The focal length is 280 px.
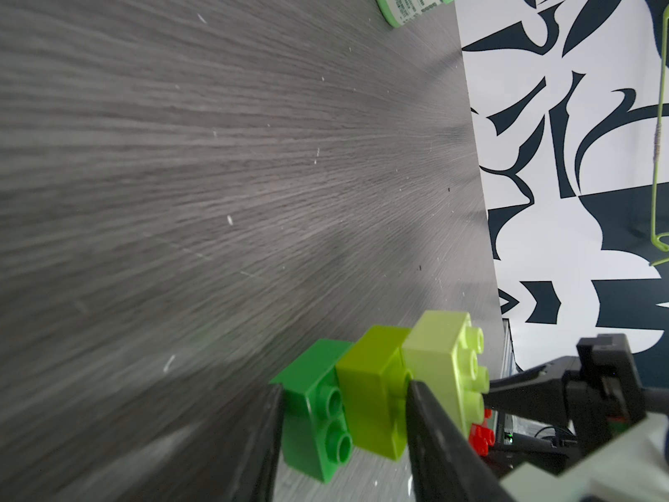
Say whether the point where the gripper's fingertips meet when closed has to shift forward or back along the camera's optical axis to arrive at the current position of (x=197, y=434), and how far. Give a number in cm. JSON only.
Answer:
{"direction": "back", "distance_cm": 2.6}

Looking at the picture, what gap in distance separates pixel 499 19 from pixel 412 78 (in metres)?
0.466

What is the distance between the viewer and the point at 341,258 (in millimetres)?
126

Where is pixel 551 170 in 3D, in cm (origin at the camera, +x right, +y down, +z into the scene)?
(41.8, -14.5, 53.3)

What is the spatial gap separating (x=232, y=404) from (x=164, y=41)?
0.298 ft

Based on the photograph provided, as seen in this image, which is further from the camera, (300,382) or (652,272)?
(652,272)

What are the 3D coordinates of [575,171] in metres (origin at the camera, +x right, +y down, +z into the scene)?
(0.448, -0.138, 0.515)

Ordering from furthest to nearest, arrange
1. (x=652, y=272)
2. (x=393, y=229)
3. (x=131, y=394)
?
(x=652, y=272), (x=393, y=229), (x=131, y=394)

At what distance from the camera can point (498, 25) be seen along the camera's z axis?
0.515 metres

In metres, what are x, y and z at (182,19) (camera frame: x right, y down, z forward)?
(-0.041, -0.058, 0.073)

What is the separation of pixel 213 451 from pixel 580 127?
0.686 m

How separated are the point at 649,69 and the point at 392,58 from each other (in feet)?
1.787

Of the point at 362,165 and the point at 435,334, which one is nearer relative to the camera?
the point at 435,334

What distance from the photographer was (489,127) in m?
0.566

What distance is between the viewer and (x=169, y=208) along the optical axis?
6.8 cm

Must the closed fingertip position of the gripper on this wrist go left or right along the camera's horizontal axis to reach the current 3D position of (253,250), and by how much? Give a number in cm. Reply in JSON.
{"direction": "left", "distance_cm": 2.6}

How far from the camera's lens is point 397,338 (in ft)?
0.315

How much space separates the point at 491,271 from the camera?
0.552 metres

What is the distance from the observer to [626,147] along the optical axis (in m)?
0.473

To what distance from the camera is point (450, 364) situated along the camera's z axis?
0.277 feet

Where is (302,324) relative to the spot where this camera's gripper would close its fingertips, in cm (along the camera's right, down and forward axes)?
(-1.2, -2.3, 0.7)

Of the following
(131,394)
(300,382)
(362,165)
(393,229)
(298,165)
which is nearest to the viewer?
(131,394)

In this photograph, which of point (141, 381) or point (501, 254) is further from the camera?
point (501, 254)

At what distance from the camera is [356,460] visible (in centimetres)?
12.7

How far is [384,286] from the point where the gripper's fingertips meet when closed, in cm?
7.5

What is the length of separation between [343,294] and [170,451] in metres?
0.077

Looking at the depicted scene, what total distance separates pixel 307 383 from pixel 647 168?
68.0cm
